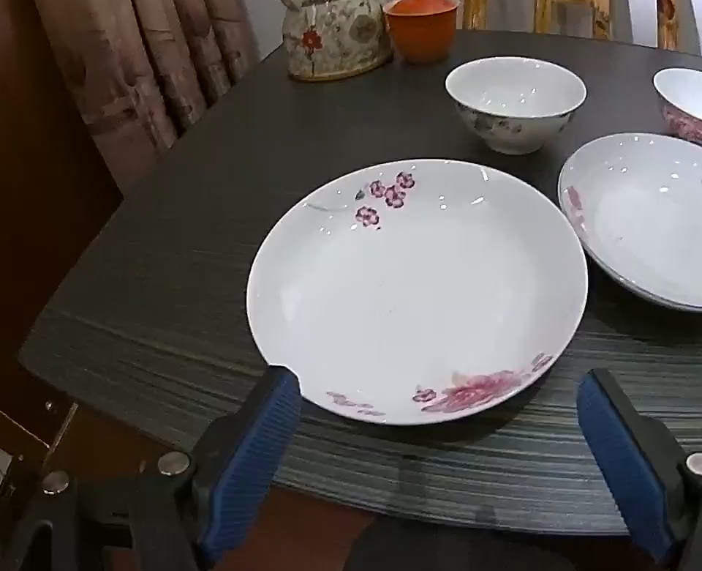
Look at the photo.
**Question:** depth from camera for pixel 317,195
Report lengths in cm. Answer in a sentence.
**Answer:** Measured from the camera, pixel 317,195 is 29.6 cm away.

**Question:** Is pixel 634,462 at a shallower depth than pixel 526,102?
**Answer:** yes

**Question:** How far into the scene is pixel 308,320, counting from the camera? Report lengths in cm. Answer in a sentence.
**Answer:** Judging by eye, pixel 308,320 is 25.9 cm from the camera.

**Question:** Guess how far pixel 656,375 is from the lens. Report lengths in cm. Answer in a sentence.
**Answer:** The z-distance from the camera to pixel 656,375 is 19.7 cm.

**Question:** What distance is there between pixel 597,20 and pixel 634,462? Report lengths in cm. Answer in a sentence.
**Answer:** Pixel 597,20 and pixel 634,462 sit about 75.3 cm from each other.

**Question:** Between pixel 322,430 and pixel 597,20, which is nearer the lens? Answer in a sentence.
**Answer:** In the comparison between pixel 597,20 and pixel 322,430, the closer to the camera is pixel 322,430.

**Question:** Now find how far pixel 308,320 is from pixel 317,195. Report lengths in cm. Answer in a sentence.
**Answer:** Pixel 317,195 and pixel 308,320 are 8.7 cm apart.

